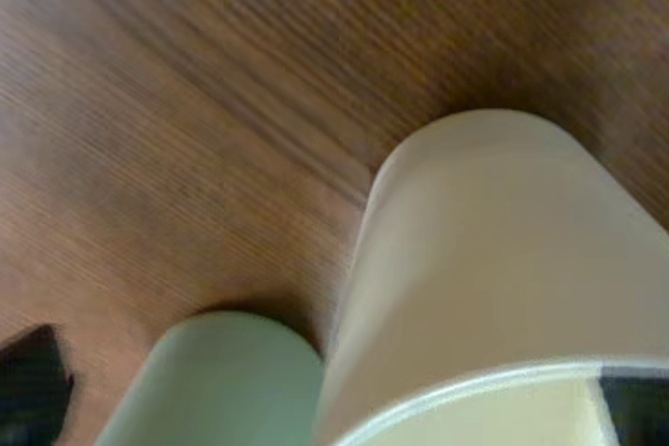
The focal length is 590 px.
[request] Left of the end effector or right of it, where's the cream cup located at (520, 269)? Don't guess: give "n/a" if it isn't shown.
[reply] Right
[request] Find a green cup. Give the pixel, then the depth in centimetres. Don't guess: give "n/a" if it isn't shown.
[reply] (224, 389), 15.8 centimeters
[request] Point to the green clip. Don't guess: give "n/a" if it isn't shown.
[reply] n/a
